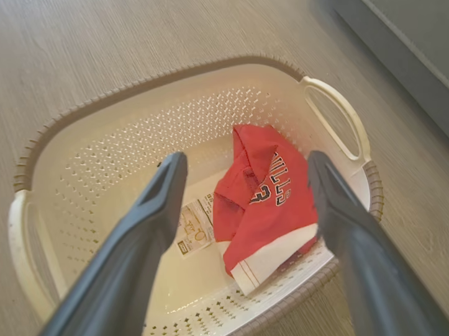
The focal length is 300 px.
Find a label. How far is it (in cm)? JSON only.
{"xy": [194, 232], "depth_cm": 37.9}
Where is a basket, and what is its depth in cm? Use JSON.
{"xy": [97, 150], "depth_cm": 31.4}
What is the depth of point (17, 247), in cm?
20.4
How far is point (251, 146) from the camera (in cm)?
36.1
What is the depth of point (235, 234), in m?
0.316
